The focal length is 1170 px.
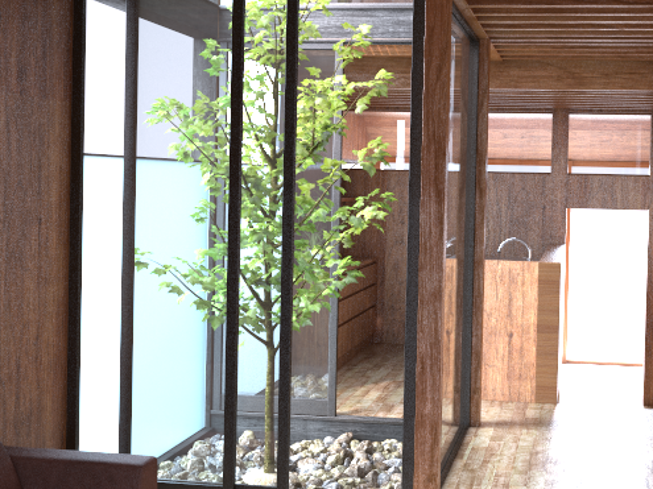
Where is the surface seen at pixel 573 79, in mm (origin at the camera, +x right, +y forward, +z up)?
(1697, 7953, 1134)

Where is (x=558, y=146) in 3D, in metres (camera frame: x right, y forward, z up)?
(2.01, 10.02, 0.84)

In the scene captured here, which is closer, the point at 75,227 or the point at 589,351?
the point at 75,227

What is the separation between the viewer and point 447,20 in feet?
15.7

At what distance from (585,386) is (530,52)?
14.3 feet

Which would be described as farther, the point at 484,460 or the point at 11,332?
the point at 484,460

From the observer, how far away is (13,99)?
465 cm

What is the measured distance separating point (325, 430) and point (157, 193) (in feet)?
8.32

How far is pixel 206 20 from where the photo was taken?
16.5ft

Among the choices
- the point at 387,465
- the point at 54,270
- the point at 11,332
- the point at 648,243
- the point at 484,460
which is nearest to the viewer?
the point at 11,332

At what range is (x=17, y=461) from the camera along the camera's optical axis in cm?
407

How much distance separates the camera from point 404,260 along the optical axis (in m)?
10.4

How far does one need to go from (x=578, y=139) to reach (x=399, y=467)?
4.50 metres

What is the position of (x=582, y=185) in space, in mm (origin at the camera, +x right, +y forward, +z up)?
(2208, 9996, 512)

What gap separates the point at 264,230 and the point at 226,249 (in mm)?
185

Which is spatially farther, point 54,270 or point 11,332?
point 54,270

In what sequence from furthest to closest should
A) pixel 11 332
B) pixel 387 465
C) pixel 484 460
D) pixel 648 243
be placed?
pixel 648 243
pixel 387 465
pixel 484 460
pixel 11 332

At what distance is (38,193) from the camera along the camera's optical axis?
16.1ft

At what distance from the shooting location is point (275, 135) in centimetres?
505

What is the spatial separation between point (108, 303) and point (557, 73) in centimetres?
404

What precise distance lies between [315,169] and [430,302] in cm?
239

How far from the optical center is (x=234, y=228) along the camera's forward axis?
5039mm

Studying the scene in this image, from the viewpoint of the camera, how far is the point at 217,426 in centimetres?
512
